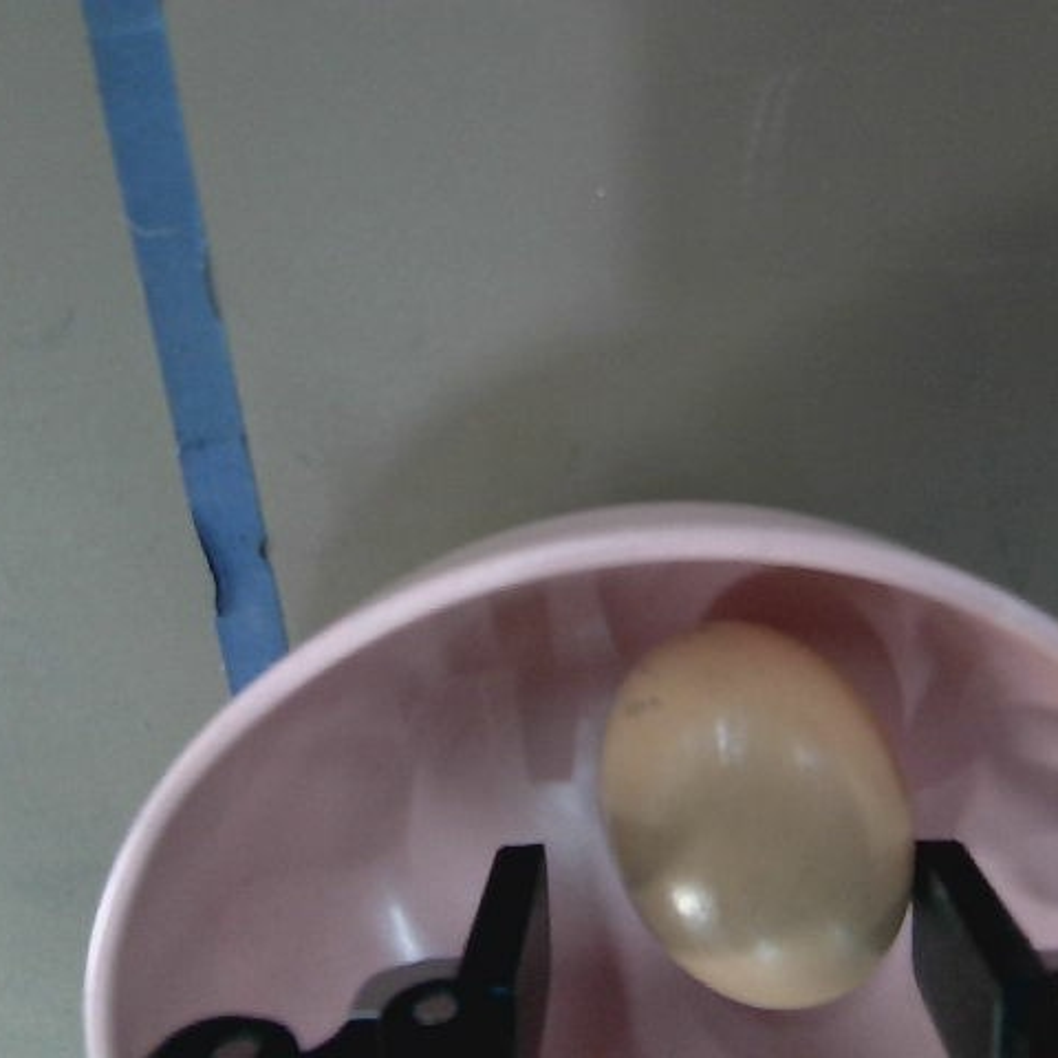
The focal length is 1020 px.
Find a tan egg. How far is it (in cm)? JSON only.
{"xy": [757, 814], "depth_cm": 12.8}
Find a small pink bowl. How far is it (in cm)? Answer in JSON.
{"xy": [311, 849], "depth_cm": 14.1}
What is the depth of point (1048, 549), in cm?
16.1
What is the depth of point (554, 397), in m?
0.15
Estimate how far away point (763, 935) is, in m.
0.13
